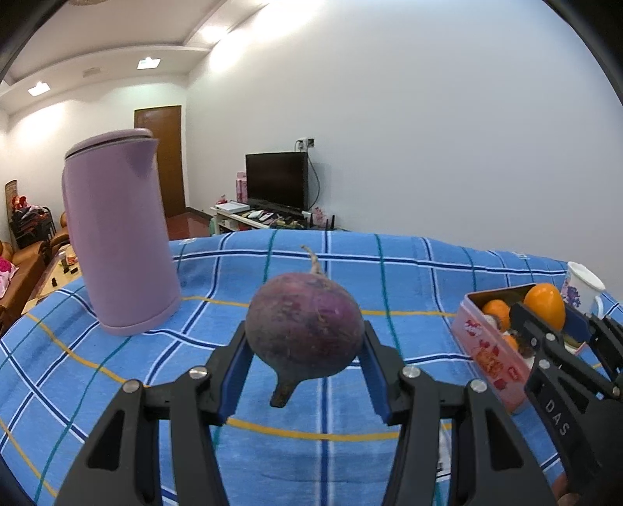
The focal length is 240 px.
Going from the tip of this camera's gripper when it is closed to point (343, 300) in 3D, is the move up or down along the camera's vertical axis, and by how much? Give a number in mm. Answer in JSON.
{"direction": "up", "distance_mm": 22}

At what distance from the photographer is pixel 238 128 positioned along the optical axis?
2261 millimetres

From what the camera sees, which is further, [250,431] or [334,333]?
[250,431]

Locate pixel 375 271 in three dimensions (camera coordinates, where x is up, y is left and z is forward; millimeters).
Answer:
(-6, -97, 315)

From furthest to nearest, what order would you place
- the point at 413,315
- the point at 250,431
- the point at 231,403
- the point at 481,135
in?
the point at 481,135, the point at 413,315, the point at 250,431, the point at 231,403

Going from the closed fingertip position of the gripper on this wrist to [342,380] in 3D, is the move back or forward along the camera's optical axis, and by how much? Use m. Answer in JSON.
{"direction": "forward", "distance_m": 0.063}

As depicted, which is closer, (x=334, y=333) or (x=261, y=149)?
(x=334, y=333)

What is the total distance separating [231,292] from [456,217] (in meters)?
1.260

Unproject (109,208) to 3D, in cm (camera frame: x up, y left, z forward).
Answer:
(5.8, 19.8, 17.6)

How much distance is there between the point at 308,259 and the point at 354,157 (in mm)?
1373

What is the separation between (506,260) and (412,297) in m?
0.217

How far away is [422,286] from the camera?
11.91 inches

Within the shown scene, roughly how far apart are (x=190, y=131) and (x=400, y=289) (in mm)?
4281

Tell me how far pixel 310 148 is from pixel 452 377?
1.812 m

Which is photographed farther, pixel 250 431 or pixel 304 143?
pixel 304 143

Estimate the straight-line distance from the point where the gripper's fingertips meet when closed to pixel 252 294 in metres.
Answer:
0.184

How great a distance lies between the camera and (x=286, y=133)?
5.900 ft

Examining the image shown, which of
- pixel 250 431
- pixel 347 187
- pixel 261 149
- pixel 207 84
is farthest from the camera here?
pixel 207 84

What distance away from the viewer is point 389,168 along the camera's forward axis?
1301 millimetres

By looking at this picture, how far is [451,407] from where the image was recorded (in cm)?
6.0

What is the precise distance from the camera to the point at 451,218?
1.126 metres

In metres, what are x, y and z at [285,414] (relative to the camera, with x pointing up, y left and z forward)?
(-0.115, 0.014, 0.159)

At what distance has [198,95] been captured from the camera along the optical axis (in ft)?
9.089

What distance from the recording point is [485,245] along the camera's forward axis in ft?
3.320

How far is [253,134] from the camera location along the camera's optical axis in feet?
6.922

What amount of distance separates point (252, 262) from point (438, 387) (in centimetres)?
29.1

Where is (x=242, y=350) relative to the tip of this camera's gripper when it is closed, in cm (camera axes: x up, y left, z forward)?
(0.0, 2.5, -3.8)
